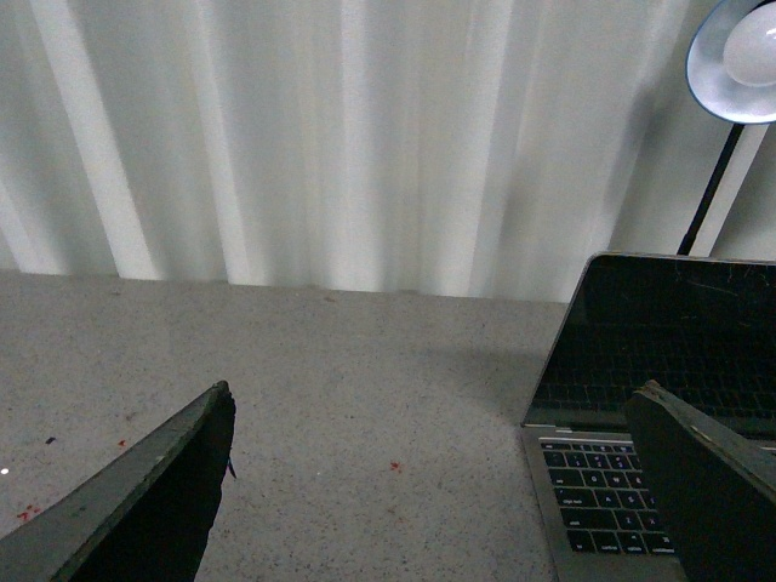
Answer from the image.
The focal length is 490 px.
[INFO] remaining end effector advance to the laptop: 8.6 in
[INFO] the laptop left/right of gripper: Right
